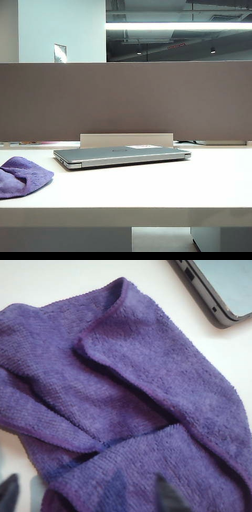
- How far is the purple rag @ (x=110, y=407) displaced sideways from the gripper fingers? Use mm. Positive means right.
= 9
- what's the forward distance to the purple rag @ (x=110, y=407) from the fingertips along the gripper's pointing direction
Use mm.
= 77
